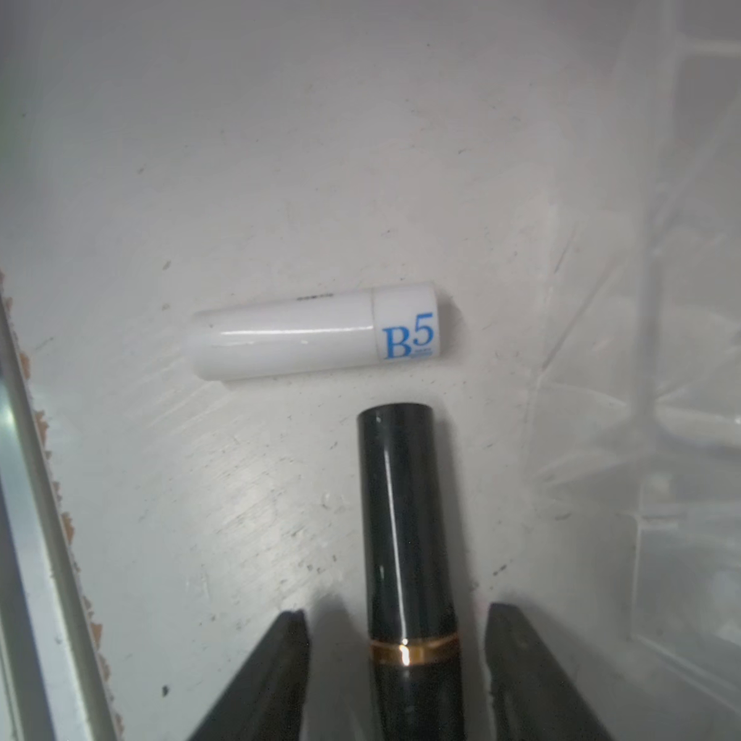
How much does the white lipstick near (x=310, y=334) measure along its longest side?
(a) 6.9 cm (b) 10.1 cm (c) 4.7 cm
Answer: a
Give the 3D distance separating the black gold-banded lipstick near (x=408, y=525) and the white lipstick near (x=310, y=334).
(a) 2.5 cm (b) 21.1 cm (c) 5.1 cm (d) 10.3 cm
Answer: c
